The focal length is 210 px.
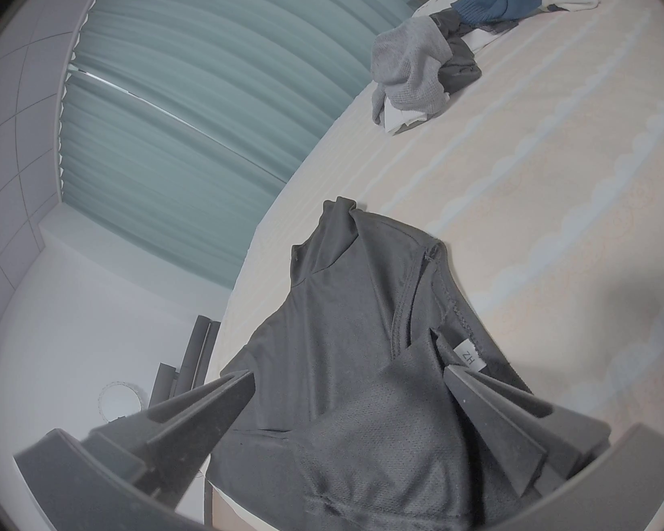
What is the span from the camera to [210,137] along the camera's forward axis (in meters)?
1.28

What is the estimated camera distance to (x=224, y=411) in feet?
0.21

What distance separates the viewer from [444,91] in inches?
8.80

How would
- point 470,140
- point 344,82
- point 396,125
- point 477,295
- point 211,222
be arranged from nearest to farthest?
1. point 477,295
2. point 470,140
3. point 396,125
4. point 344,82
5. point 211,222

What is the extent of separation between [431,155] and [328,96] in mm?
1342

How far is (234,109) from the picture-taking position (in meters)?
1.16

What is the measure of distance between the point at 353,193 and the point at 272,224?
0.66 m

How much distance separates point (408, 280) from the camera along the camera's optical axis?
158 mm

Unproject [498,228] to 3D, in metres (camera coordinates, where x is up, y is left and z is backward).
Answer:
(0.026, -0.114, -0.118)

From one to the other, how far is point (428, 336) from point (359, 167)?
0.34 metres

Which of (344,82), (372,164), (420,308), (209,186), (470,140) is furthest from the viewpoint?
(209,186)

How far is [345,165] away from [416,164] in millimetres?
247

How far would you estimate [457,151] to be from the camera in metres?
0.18

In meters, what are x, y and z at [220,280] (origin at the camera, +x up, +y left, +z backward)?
(-0.176, 1.392, -2.423)

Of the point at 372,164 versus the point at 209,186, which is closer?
the point at 372,164

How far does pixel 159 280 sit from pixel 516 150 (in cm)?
271.0

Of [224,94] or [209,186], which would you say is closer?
[224,94]

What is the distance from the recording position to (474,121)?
171mm

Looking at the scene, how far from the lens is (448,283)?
129 mm

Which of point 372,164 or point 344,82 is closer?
point 372,164

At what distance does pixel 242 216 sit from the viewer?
1.79 metres

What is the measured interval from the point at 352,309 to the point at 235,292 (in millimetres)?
949

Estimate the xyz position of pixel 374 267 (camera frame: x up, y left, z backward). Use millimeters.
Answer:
(-2, -39, -188)
